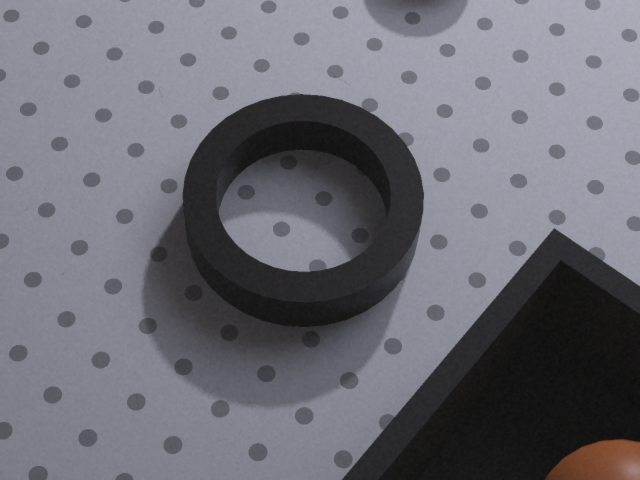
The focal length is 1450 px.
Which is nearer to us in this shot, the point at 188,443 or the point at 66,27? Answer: the point at 188,443
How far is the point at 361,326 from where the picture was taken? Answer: about 0.625 meters
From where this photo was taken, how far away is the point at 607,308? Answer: about 0.560 meters
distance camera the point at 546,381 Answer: about 0.611 meters
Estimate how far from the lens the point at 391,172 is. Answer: about 0.634 meters
